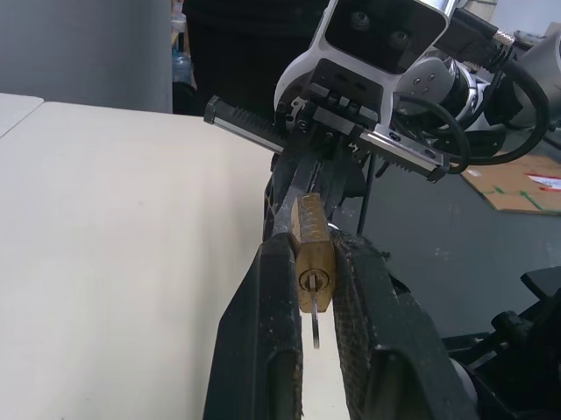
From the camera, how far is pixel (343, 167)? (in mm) about 158mm
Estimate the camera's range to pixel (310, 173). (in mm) about 145mm
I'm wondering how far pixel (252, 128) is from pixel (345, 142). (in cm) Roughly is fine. about 5cm
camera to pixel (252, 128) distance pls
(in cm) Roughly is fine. about 18cm
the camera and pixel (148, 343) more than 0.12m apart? yes
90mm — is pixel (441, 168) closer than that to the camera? no
